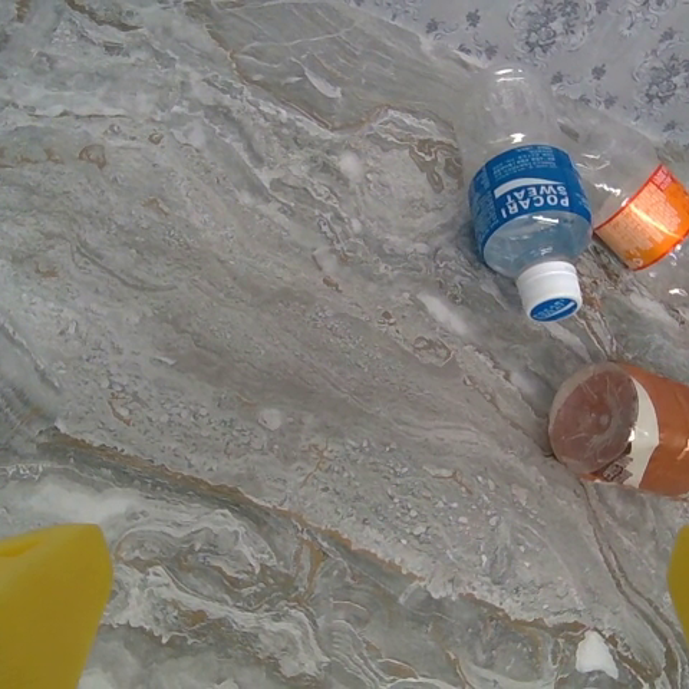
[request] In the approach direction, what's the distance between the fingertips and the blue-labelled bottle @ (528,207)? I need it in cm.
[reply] About 22.6 centimeters, forward only.
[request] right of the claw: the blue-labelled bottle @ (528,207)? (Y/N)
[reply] Y
